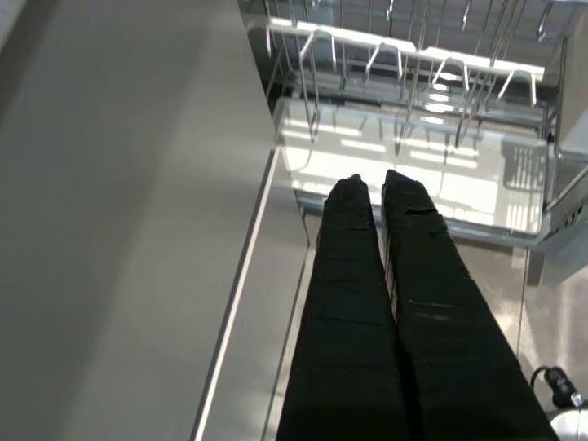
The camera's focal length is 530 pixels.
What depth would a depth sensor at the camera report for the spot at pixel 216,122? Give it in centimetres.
36.7 cm

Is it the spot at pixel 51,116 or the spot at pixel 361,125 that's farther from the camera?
the spot at pixel 361,125

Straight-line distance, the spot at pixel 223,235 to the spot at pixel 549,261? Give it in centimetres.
56.5 cm

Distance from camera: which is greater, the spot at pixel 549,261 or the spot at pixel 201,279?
the spot at pixel 549,261

